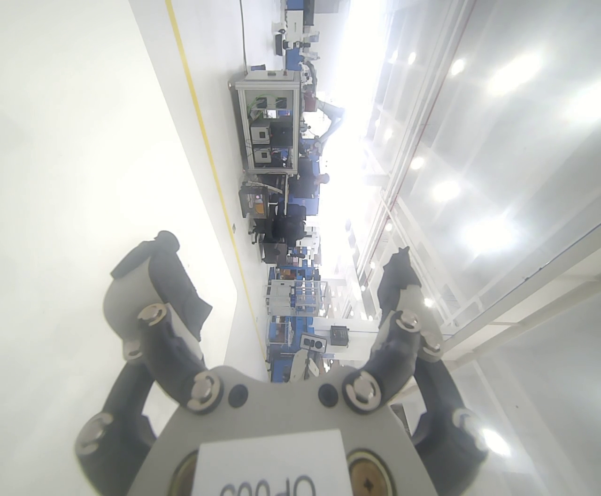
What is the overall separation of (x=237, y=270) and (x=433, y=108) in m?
5.67

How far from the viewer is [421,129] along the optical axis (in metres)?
5.12

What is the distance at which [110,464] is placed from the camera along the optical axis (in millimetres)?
64

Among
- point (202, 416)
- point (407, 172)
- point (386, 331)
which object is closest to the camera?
point (202, 416)

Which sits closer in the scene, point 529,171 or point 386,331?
point 386,331

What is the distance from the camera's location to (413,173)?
17.897ft

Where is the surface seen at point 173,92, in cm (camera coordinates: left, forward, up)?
(82.0, 148.8, 109.3)

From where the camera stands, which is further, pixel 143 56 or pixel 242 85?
pixel 242 85

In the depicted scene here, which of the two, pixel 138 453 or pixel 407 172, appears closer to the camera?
pixel 138 453

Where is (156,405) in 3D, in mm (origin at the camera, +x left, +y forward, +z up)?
(239, 377, -286)

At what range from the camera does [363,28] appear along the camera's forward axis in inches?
221.28

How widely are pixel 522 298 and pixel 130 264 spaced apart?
353.8cm

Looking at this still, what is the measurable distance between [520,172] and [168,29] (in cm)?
444.3

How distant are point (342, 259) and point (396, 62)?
5.88 metres

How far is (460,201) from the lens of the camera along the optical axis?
411.1 cm

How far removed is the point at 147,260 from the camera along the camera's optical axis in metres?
0.10

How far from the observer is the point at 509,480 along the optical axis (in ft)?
11.09

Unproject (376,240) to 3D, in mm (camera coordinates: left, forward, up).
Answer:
(-2887, 6883, 202)

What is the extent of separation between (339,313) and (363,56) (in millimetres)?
7717

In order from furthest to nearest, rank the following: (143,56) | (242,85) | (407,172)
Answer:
(407,172) > (242,85) > (143,56)

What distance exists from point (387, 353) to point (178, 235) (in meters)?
0.49

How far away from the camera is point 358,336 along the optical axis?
19.209 feet

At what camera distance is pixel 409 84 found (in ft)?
17.91
